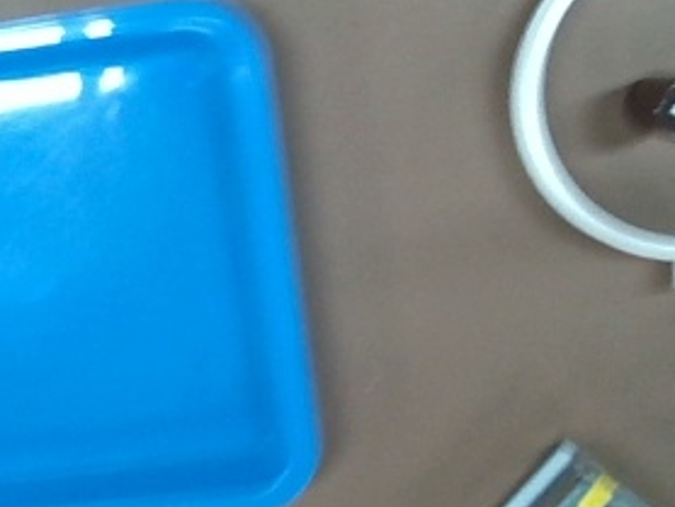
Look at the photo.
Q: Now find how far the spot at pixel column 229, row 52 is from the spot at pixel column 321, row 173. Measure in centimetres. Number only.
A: 8.1
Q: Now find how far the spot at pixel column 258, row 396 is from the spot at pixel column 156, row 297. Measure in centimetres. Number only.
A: 7.7
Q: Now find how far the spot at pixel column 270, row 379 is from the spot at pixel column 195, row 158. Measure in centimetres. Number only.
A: 12.1
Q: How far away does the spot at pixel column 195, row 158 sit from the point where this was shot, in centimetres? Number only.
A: 48.1
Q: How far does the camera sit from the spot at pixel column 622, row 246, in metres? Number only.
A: 0.485
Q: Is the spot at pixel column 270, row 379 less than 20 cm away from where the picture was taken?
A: No.
